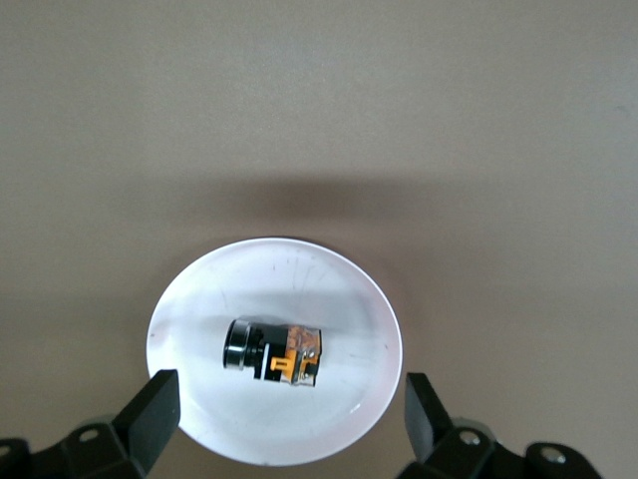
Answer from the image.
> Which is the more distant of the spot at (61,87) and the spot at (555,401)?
the spot at (555,401)
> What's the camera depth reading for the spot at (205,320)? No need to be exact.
29 centimetres
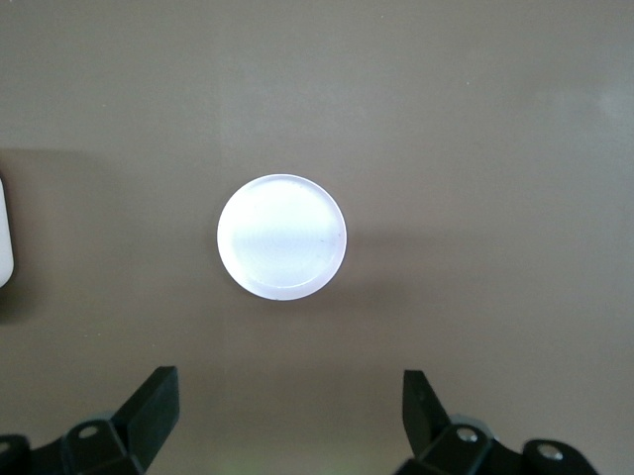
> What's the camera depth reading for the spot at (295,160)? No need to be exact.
55 centimetres
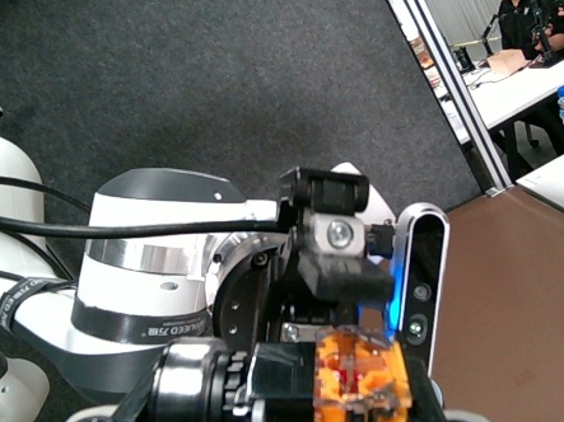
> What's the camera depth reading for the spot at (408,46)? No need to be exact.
127 centimetres
